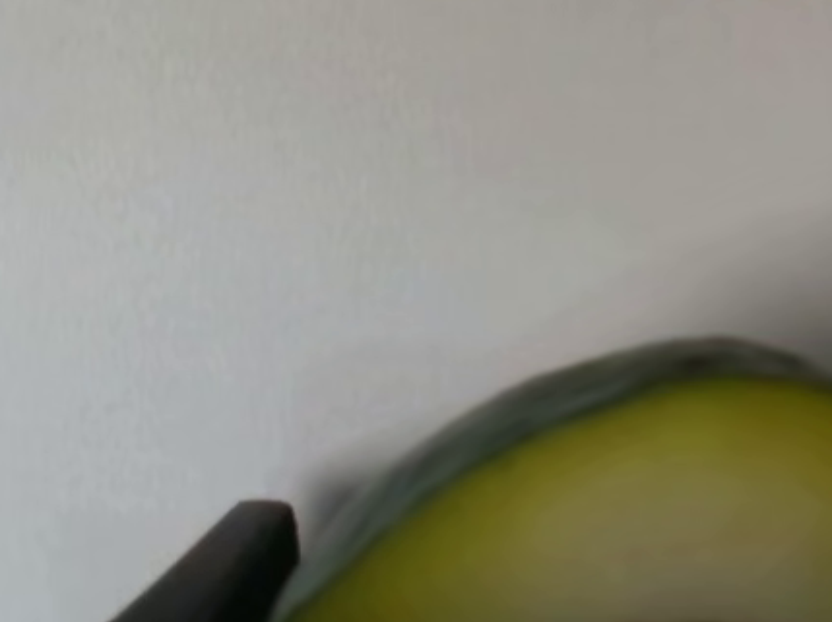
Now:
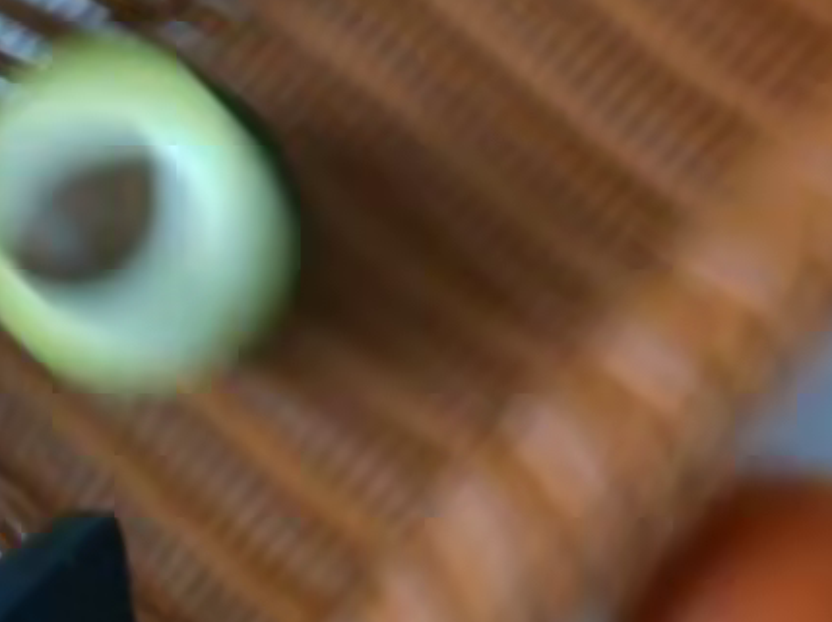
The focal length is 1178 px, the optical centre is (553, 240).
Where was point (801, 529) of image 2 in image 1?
out of view
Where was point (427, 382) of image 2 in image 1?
out of view
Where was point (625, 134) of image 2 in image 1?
out of view
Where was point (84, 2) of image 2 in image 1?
out of view
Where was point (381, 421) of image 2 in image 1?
out of view
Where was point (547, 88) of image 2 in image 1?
out of view
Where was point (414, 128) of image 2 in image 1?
out of view
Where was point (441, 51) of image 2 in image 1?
out of view
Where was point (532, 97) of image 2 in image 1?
out of view
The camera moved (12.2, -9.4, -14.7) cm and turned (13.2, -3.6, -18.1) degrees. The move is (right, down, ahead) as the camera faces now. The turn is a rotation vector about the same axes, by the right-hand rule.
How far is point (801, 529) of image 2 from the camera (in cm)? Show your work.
Same point in image 1: out of view, so can't triangulate
Depth by eye ≈ 23.6 cm
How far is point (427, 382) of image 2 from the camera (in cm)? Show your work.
Same point in image 1: out of view, so can't triangulate
Depth by eye ≈ 28.0 cm
